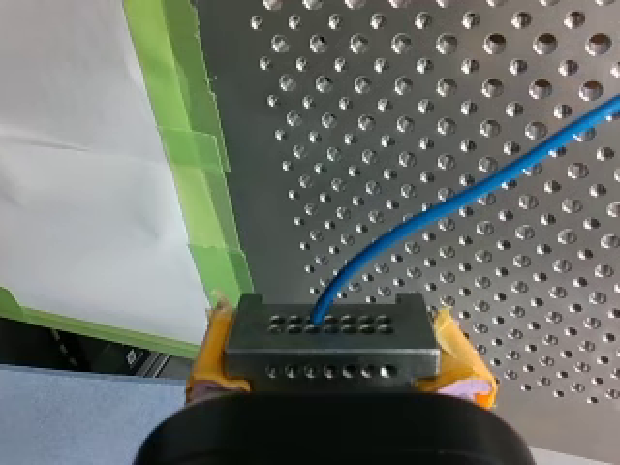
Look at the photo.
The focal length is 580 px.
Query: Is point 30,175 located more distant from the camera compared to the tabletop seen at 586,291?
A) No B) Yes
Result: B)
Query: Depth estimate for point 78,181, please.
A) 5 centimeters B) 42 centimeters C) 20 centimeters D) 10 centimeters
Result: B)
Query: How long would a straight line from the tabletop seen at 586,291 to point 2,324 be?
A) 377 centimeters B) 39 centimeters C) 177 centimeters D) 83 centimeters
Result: D)
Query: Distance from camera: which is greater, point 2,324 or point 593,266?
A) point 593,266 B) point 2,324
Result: B)
